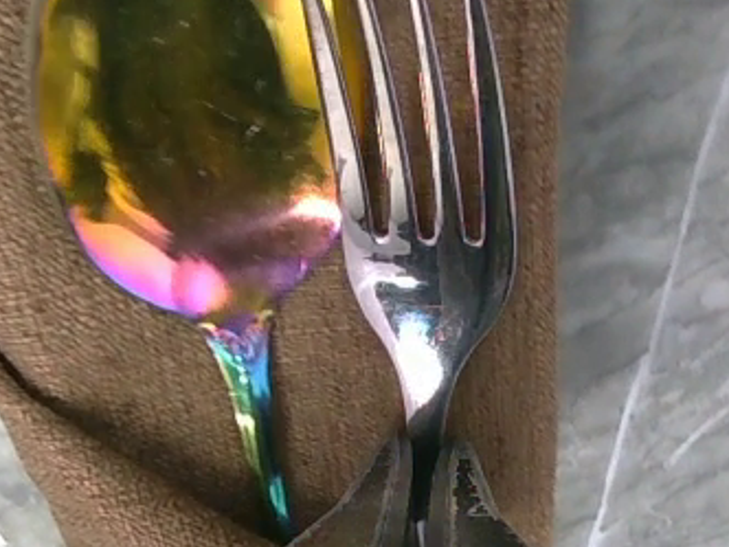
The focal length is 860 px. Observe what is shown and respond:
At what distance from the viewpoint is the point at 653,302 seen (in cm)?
15.8

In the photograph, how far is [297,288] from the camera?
0.140m

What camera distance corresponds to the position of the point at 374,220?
0.437 feet

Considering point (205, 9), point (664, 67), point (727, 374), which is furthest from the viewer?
point (727, 374)

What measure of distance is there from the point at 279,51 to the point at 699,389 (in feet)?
0.344

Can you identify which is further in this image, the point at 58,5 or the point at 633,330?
the point at 633,330

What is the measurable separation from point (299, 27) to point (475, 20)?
2.6 cm

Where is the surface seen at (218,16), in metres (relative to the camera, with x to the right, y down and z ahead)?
(-0.019, -0.034, 0.120)

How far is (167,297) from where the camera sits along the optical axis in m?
0.134

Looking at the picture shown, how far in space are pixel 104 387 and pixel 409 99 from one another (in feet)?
0.223

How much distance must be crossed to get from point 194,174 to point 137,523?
6.1 centimetres

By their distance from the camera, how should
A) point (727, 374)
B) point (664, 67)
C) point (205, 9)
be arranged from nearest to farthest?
point (205, 9) → point (664, 67) → point (727, 374)

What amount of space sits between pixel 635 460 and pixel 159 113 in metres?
0.114

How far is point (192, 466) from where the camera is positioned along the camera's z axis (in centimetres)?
15.2

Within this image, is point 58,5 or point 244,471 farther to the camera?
point 244,471

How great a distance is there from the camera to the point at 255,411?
0.486 feet

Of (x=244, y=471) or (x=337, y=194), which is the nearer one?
(x=337, y=194)

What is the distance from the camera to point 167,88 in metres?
0.123

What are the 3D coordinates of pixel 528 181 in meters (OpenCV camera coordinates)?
(0.027, -0.015, 0.142)

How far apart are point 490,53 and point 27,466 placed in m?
0.102

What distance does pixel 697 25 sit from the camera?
5.47 inches

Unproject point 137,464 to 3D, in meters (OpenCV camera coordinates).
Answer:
(-0.039, 0.033, 0.151)

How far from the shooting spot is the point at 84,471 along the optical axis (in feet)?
0.477
